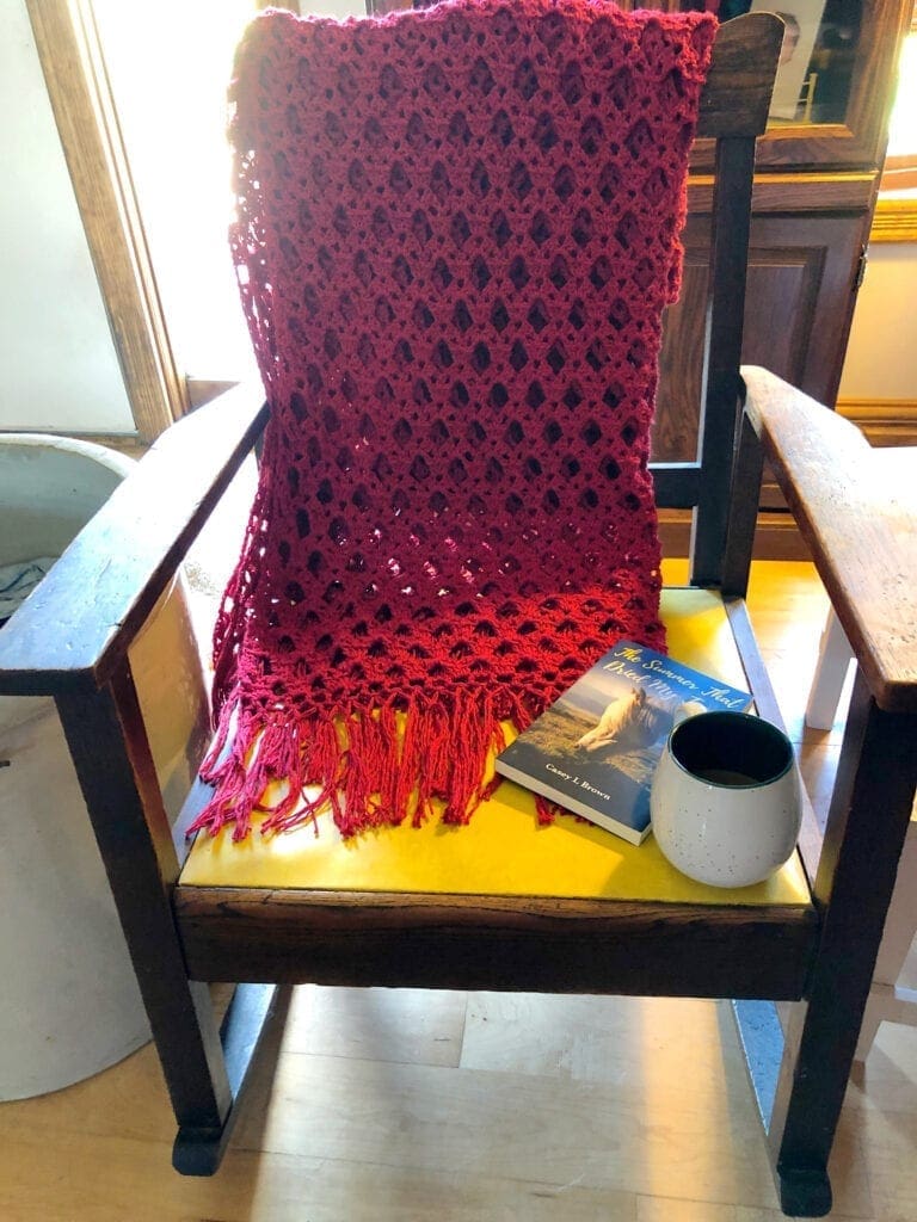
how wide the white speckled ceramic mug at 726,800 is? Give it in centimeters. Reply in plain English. My estimate is 10.2 cm.
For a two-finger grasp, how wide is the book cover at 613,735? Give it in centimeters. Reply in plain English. Close to 12.9 cm.
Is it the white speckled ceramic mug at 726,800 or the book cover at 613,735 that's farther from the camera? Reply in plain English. I think the book cover.
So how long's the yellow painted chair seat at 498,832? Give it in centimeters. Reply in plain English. That's around 43.2 cm.
